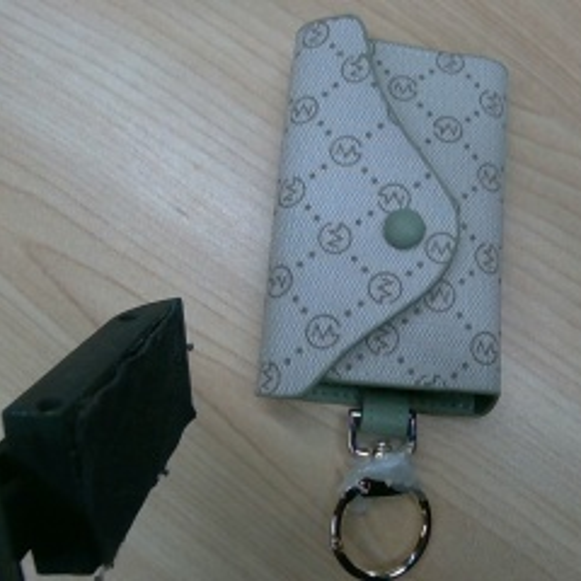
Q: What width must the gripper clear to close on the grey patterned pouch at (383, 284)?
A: 5.9 cm
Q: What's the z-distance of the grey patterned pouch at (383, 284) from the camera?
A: 12.9 cm
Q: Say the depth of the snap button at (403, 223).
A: 13.2 cm
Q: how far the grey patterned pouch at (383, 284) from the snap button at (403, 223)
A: 1.6 cm
